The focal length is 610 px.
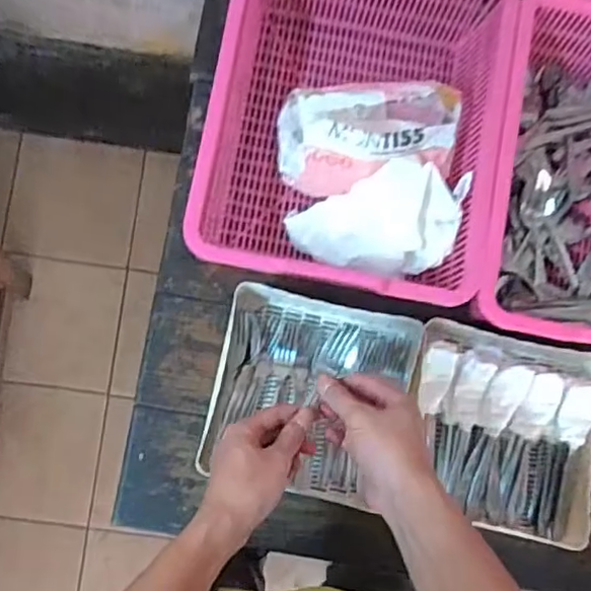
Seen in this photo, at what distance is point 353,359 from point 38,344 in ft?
2.969

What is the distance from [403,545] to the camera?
18.29 inches

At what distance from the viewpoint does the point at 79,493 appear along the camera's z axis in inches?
49.82

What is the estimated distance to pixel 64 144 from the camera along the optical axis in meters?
1.392

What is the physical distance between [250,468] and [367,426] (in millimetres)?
104

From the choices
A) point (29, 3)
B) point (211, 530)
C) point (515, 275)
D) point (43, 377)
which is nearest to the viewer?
point (211, 530)

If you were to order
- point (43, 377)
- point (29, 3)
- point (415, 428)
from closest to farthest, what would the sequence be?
point (415, 428) → point (43, 377) → point (29, 3)

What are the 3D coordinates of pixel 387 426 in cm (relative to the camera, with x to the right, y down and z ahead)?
(7.6, 11.0, 50.9)

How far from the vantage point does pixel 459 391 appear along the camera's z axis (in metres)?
0.687

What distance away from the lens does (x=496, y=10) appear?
767mm

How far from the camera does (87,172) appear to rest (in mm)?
1411

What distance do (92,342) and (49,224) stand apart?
0.286 metres

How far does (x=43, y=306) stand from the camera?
136.3cm

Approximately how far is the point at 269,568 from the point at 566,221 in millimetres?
882

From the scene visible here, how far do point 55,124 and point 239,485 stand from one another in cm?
144.1

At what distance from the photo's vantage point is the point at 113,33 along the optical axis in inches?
60.67

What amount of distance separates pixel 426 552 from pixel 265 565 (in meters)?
0.882

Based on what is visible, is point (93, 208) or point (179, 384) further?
point (93, 208)

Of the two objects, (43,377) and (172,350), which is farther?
(43,377)

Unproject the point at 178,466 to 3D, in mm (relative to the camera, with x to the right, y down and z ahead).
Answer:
(-132, 195, 667)

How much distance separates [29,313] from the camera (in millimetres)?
1342

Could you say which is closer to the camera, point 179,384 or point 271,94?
point 179,384

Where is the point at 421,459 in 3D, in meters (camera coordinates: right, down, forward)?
(0.101, 0.134, 0.494)
